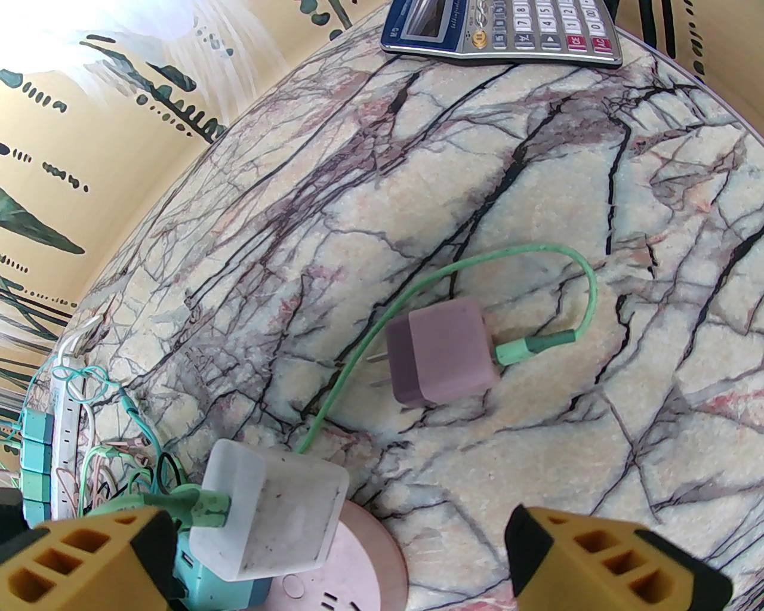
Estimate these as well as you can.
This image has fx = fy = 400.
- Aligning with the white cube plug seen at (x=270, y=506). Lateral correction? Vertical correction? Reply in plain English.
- To line the gripper up with the white cube plug seen at (x=270, y=506), it should move 2.9cm left and 3.9cm down.
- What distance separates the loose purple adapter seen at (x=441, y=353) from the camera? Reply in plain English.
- Relative to the camera, the loose purple adapter seen at (x=441, y=353) sits at a depth of 16.8cm.
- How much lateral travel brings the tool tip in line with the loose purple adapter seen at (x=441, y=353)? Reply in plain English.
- The left/right gap between the gripper fingers and the loose purple adapter seen at (x=441, y=353) measures 3.9cm right.
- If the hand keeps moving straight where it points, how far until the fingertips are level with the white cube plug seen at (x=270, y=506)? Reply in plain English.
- The remaining forward travel before the fingers are even with the white cube plug seen at (x=270, y=506) is 2.6cm.
